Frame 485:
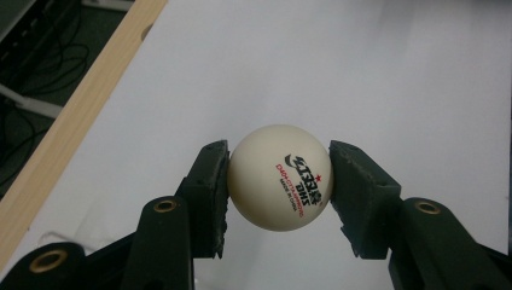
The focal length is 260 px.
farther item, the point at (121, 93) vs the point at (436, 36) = the point at (121, 93)
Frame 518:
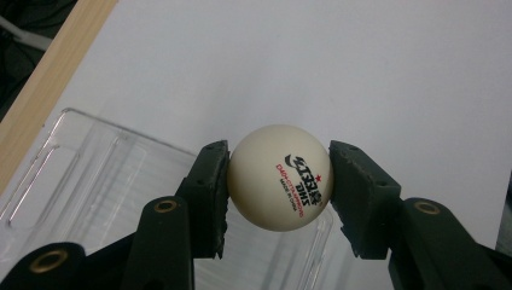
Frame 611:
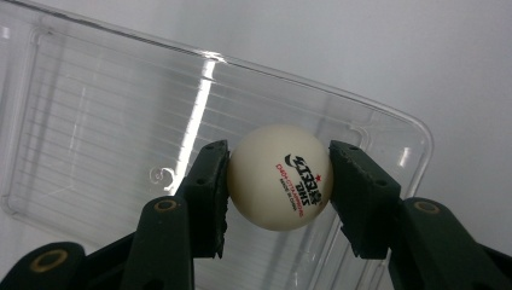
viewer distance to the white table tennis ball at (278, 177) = 7 cm
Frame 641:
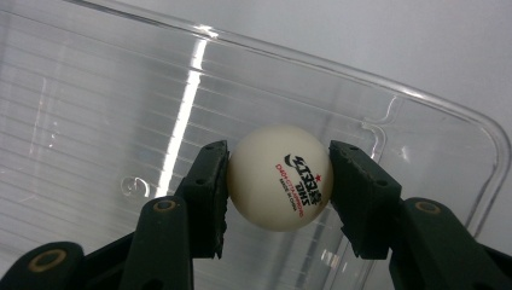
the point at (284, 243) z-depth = 15 cm
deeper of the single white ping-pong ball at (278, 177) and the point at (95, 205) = the point at (95, 205)
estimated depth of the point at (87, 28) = 15 cm
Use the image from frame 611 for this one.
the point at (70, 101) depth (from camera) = 19 cm
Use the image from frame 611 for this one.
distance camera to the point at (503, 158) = 16 cm
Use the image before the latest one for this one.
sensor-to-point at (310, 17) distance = 16 cm
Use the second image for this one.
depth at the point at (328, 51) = 29 cm
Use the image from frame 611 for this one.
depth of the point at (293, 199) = 7 cm
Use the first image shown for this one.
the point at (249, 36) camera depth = 39 cm
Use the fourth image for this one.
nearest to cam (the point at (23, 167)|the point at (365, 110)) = the point at (365, 110)
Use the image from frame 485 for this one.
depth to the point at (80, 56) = 148 cm
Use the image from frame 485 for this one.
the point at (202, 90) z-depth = 36 cm
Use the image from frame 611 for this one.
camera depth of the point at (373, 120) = 16 cm
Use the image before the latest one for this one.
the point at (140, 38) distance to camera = 18 cm
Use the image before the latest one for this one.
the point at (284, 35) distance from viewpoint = 17 cm
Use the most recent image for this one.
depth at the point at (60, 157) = 16 cm
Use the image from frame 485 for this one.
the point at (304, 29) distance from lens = 37 cm
